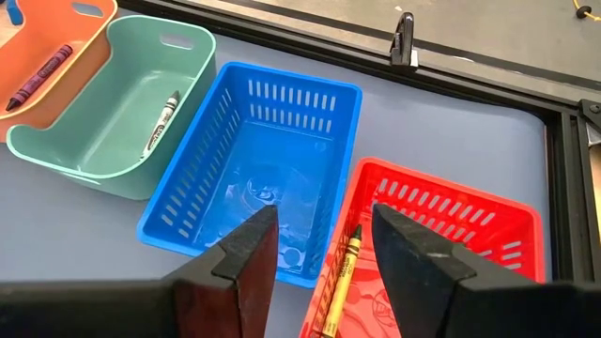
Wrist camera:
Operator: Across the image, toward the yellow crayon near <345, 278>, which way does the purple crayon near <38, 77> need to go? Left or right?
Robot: Right.
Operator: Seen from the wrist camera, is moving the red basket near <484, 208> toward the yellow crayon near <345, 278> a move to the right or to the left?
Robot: Left.
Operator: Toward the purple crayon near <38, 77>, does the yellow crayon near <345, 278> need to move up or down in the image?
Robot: Up.
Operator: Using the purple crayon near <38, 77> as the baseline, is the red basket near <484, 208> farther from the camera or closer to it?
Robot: Closer.
